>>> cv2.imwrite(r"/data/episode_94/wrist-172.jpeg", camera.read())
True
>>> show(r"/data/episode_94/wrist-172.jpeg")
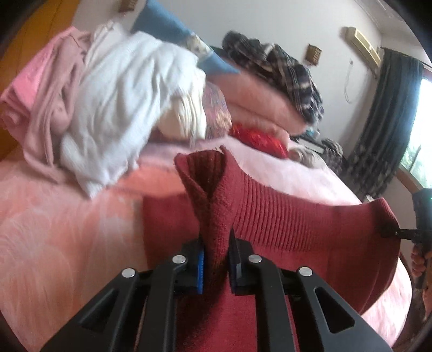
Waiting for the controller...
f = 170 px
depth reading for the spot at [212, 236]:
9.6 cm.
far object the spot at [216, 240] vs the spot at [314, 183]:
The spot at [314, 183].
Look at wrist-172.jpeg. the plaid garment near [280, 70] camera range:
61.0 cm.
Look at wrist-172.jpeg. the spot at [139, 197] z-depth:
30.1 cm.
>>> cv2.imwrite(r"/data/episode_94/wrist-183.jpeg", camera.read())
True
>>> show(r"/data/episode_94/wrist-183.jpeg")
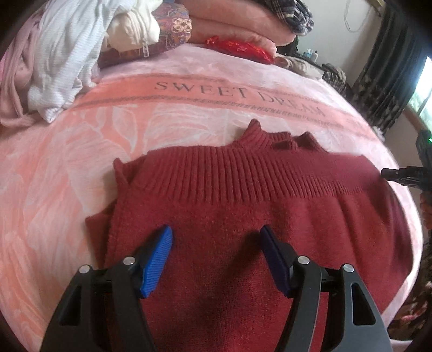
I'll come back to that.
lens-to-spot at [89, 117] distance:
20.6 cm.
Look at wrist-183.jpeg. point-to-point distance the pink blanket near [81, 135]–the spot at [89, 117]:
4.8 cm.
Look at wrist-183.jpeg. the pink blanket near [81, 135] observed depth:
18.3 cm.
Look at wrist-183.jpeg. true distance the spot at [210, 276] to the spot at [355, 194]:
22.1 cm.
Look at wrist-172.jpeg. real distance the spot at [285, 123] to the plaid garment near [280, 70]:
28.3 cm.
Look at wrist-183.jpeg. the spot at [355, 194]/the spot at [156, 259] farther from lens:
The spot at [355, 194].
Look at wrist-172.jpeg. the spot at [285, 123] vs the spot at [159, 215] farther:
The spot at [285, 123].
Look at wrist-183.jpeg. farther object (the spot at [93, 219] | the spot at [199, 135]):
The spot at [199, 135].
